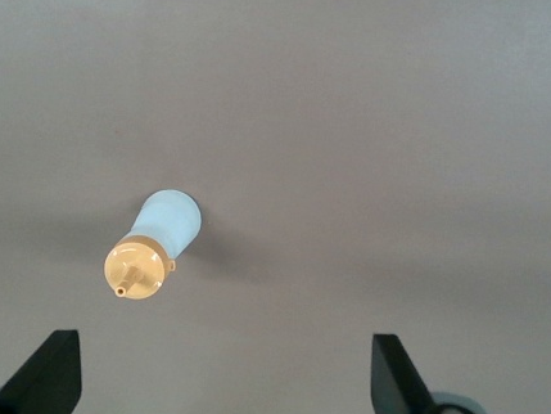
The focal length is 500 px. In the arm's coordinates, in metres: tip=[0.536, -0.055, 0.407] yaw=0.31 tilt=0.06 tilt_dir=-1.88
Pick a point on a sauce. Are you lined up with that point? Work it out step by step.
Sauce: at (153, 244)
Going straight down, the gripper lands at: (262, 155)
Gap right in the picture ≈ -0.093 m
Gap up in the picture ≈ -0.056 m
Picture right, in the arm's axes = (cos(yaw), sin(yaw)) = (cos(0.31), sin(0.31)) = (0.952, 0.305)
Picture up, in the arm's axes = (-sin(yaw), cos(yaw)) = (-0.305, 0.952)
Move = gap right · picture right + gap up · picture up = -0.093 · (0.952, 0.305) + (-0.056) · (-0.305, 0.952) = (-0.071, -0.082) m
Goal = tip + move = (0.536, -0.055) + (-0.071, -0.082) = (0.465, -0.137) m
Length of the move = √((-0.071)² + (-0.082)²) = 0.108 m
Lined up (within 0.02 m)? 0.108 ≥ 0.02, so no
